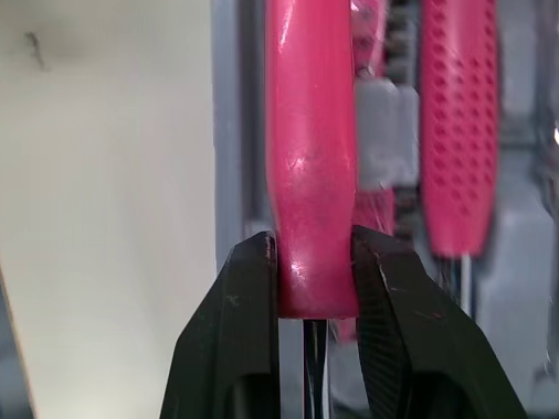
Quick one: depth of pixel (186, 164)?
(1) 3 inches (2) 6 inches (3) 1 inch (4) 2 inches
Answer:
(2)
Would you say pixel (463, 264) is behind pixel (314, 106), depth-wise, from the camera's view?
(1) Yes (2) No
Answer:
(1)
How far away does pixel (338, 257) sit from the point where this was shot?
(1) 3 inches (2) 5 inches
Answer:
(1)
